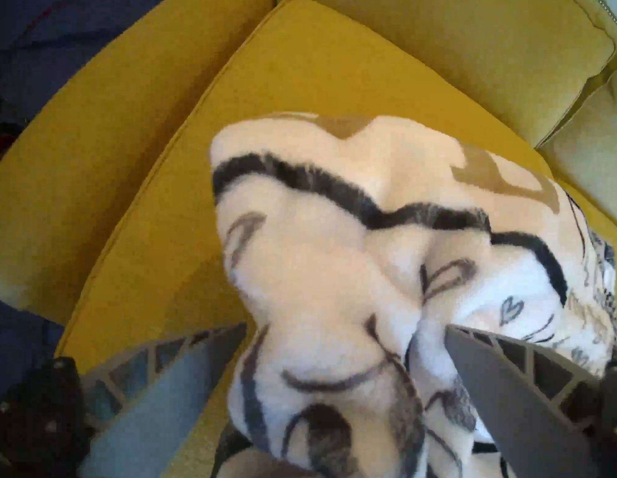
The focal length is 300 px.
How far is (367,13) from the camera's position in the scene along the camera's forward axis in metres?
0.458

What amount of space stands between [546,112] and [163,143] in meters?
0.690

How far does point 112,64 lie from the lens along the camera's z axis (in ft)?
1.062

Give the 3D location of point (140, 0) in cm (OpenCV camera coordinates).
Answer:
(-67.7, -93.5, 101.8)

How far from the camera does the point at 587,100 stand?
50.4 cm

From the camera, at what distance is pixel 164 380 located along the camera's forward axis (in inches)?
2.99

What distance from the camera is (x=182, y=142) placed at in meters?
0.283

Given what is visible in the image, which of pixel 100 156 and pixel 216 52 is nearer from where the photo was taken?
pixel 100 156

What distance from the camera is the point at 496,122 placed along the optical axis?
47.7cm

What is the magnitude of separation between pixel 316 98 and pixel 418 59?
28.0 centimetres

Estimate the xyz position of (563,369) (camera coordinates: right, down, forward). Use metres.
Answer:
(0.063, 0.033, 0.060)

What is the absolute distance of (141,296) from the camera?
225mm

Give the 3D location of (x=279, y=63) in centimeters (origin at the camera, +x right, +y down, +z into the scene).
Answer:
(-3.7, -20.7, 34.3)

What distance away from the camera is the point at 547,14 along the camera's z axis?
393 millimetres

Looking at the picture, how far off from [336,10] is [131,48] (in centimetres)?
33.1

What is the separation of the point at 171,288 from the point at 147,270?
25 millimetres

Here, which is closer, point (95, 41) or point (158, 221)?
point (158, 221)

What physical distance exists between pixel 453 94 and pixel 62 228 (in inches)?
21.63

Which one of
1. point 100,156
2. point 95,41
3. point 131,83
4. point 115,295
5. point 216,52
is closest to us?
point 115,295

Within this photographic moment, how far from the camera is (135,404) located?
0.067 m

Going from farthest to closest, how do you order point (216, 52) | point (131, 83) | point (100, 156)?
point (216, 52) > point (131, 83) > point (100, 156)

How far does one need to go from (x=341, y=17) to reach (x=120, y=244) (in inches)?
17.11

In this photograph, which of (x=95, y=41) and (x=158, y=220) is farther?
(x=95, y=41)
